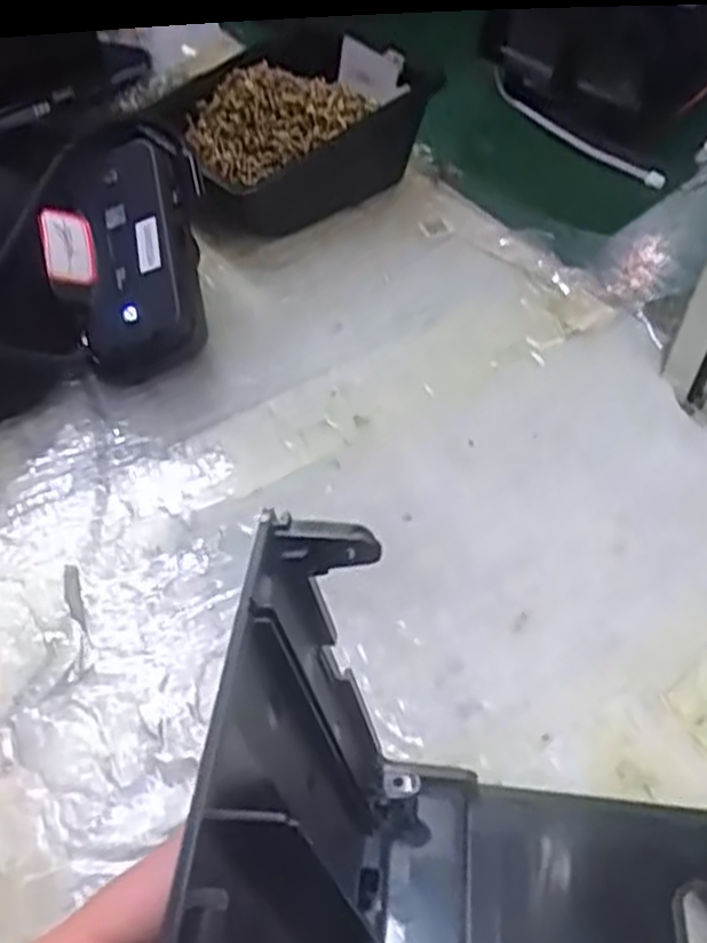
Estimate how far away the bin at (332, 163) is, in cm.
47.0
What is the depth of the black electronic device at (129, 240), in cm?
38.8
